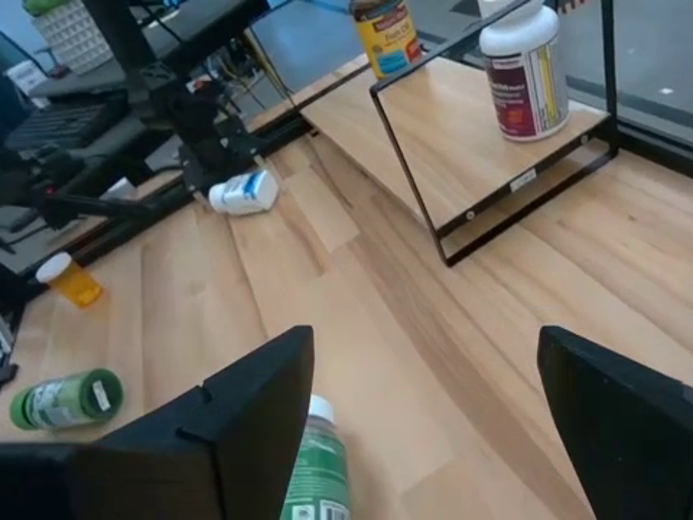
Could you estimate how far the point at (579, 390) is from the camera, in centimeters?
~8.4 cm
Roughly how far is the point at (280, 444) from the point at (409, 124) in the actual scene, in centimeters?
~50.1 cm
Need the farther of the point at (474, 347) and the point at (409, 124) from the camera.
The point at (409, 124)
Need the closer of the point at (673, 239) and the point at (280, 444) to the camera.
The point at (280, 444)
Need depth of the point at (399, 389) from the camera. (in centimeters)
~35.8 cm
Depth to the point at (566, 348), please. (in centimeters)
~8.9 cm
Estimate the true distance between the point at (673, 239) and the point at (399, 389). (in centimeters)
~24.4 cm
